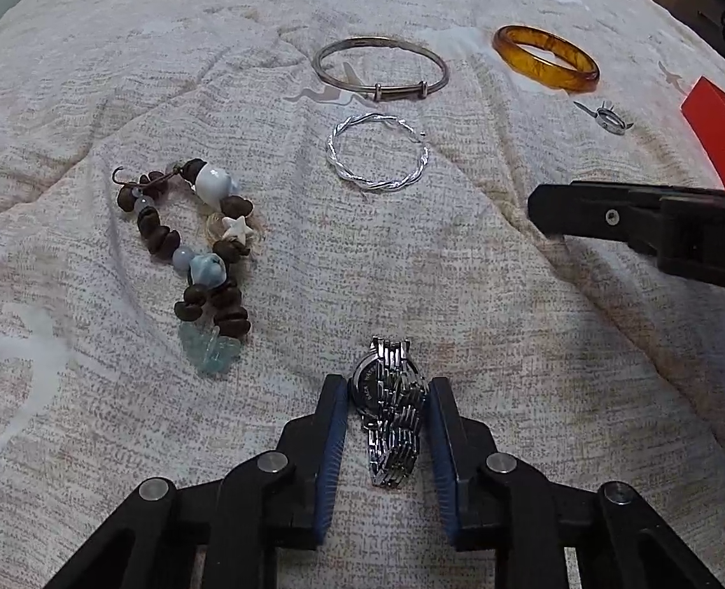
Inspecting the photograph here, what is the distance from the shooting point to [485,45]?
0.197 m

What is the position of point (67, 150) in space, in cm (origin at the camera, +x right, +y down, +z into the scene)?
(-12.6, -5.9, 12.2)

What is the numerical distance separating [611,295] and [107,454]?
0.558ft

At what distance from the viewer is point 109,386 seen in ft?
0.307

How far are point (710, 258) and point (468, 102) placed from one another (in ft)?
0.442

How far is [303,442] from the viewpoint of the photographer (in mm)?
84

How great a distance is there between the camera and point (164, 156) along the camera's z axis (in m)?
0.126

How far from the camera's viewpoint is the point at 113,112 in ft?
0.435

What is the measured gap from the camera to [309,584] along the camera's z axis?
78 millimetres

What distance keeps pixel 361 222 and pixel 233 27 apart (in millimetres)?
161

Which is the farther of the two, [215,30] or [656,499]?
[215,30]

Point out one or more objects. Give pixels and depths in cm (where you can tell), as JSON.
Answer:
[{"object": "beaded bracelet", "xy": [200, 249]}, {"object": "twisted hoop", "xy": [377, 156]}, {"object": "silver bangle", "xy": [380, 70]}, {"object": "silver link watch", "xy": [387, 415], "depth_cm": 10.2}]

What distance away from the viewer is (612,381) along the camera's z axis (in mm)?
108

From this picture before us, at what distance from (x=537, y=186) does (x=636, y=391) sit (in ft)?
0.267

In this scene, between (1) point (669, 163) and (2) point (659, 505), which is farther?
(1) point (669, 163)

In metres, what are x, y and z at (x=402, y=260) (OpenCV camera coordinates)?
(0.012, -0.011, 0.121)

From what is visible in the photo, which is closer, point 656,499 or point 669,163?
point 656,499

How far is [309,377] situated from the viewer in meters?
0.104
